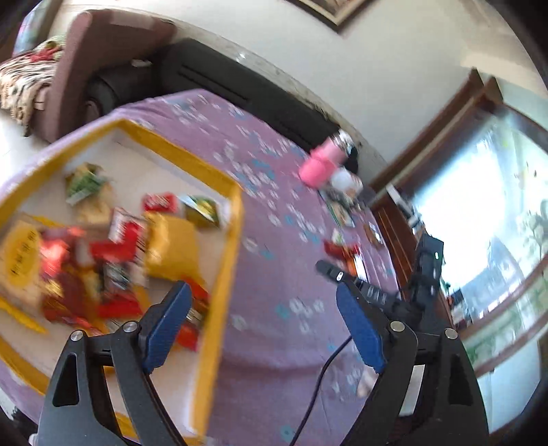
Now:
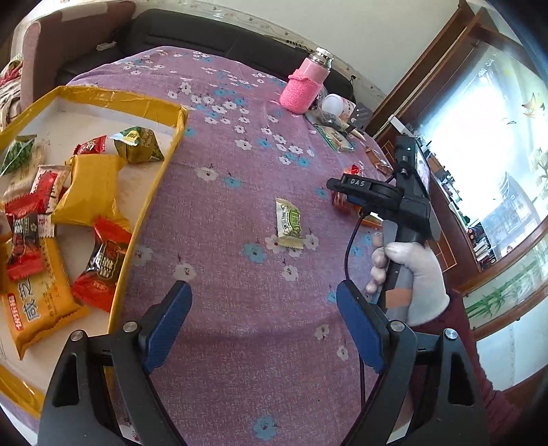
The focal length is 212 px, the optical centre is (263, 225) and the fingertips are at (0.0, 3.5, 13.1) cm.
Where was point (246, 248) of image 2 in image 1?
[277, 308]
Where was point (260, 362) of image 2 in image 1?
[287, 387]
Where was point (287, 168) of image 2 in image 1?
[304, 245]
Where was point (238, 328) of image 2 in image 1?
[274, 362]
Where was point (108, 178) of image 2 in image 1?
[192, 244]
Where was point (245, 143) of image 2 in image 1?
[275, 219]
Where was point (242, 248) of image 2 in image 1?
[275, 307]
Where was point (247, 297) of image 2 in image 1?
[278, 342]
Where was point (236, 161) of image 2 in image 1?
[270, 235]
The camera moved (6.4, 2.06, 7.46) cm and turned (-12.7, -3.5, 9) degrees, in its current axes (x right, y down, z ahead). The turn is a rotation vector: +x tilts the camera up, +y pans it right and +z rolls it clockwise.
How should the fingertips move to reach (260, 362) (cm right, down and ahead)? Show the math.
In image 1: (287, 387)
Lens distortion: too large to triangulate
Depth ≈ 14.1 cm
Right of the camera ≈ -0.3 cm
Down from the camera ≈ 10.8 cm
Offset = (right, down, depth) − fingertips = (-0.3, 10.8, 14.1) − (0.0, 3.5, 13.1) = (-0.3, 7.3, 1.0) cm
Would the fingertips close on that exact spot? no
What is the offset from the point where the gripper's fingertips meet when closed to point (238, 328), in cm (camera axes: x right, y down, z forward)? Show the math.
In image 1: (274, 362)
Lens distortion: too large to triangulate
Depth ≈ 15.2 cm
Right of the camera ≈ -2.0 cm
Down from the camera ≈ 8.1 cm
Offset = (right, down, depth) − fingertips = (-2.0, 8.1, 15.2) − (0.0, 3.5, 13.1) = (-2.0, 4.6, 2.1) cm
Would the fingertips close on that exact spot? no
